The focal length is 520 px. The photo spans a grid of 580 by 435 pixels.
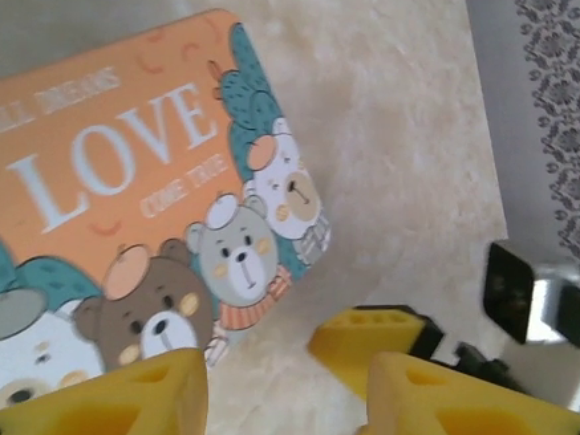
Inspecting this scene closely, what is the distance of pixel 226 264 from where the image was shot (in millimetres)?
220

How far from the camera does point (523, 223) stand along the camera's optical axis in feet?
2.25

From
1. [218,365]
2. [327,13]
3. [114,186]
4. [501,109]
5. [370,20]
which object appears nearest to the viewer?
[114,186]

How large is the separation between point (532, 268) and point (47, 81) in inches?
8.31

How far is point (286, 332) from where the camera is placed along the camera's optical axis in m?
0.34

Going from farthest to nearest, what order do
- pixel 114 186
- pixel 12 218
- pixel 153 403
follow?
pixel 114 186 → pixel 12 218 → pixel 153 403

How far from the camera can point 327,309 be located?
37.7cm

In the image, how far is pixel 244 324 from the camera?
8.82 inches

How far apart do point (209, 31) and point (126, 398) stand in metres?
0.18

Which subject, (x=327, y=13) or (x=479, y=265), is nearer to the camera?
(x=327, y=13)

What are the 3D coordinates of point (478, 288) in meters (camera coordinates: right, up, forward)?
(0.200, -0.075, 0.561)

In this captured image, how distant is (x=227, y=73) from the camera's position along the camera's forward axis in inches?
9.03

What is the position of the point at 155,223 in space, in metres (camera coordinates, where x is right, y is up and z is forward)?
(-0.050, -0.002, 0.196)

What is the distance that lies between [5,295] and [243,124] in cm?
12.0

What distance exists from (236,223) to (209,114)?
4.8 centimetres

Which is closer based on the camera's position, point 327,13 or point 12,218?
point 12,218

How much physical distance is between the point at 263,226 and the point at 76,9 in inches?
5.78

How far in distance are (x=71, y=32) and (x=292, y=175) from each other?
132 mm

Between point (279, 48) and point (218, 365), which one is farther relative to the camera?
point (279, 48)

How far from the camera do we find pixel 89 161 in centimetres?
17.9

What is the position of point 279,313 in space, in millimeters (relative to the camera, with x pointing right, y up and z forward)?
(-7, -62, 342)

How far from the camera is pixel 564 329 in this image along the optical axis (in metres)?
0.23

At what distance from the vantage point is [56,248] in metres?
0.17
